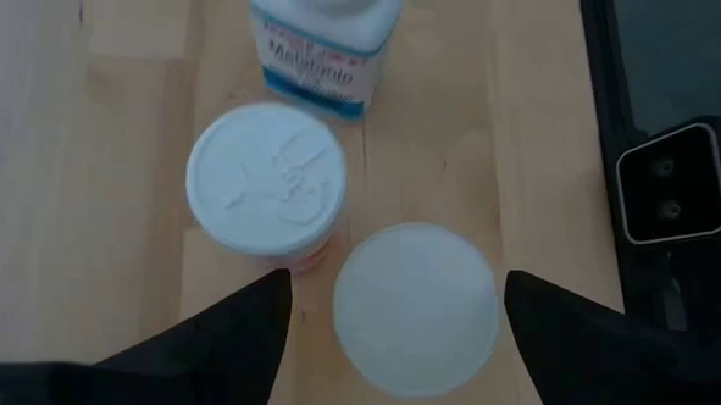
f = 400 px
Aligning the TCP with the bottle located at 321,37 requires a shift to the left.
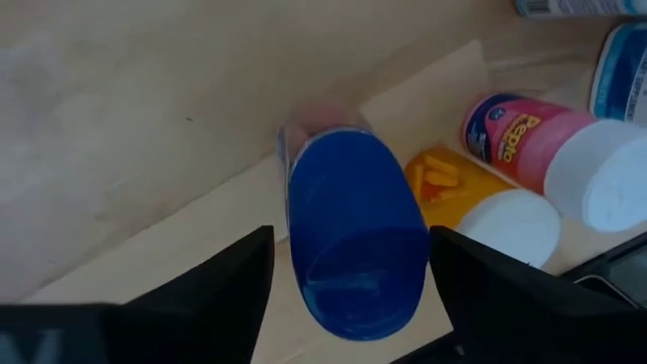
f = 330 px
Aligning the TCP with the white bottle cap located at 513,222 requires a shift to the right.
